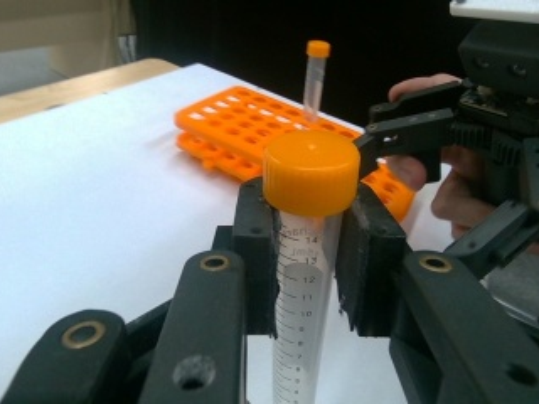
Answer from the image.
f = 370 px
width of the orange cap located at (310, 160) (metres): 0.023
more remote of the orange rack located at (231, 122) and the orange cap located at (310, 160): orange rack
